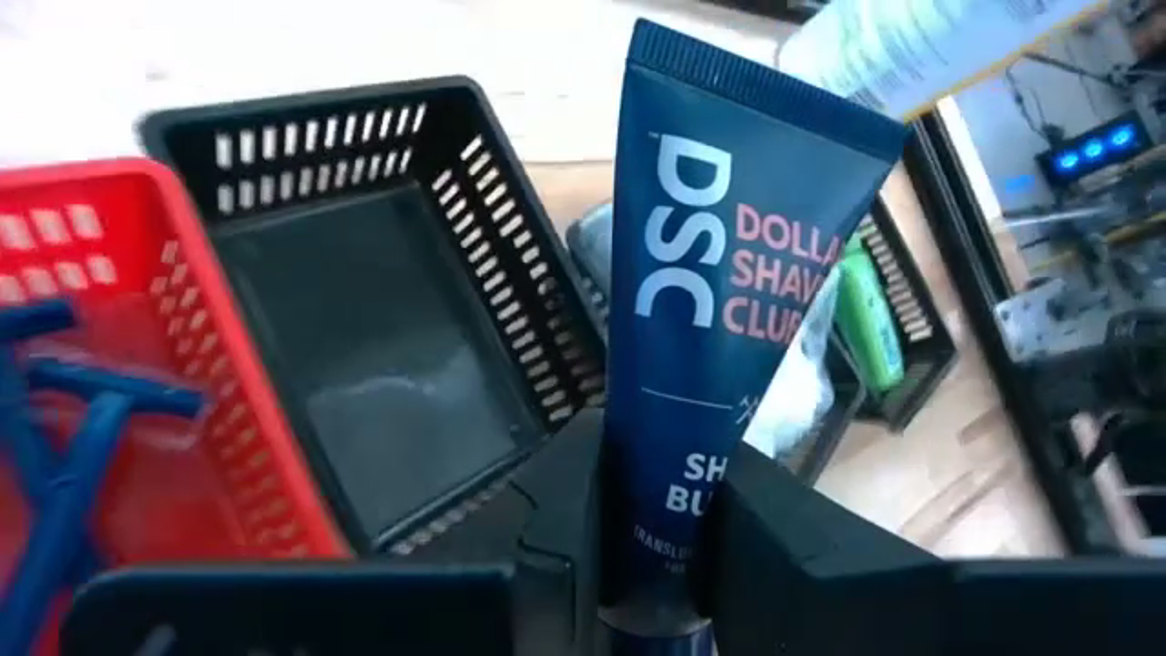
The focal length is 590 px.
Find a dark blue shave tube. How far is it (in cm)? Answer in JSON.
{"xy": [720, 328], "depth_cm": 6.6}
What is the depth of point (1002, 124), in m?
3.300
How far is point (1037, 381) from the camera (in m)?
0.494
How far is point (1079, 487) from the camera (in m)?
0.499
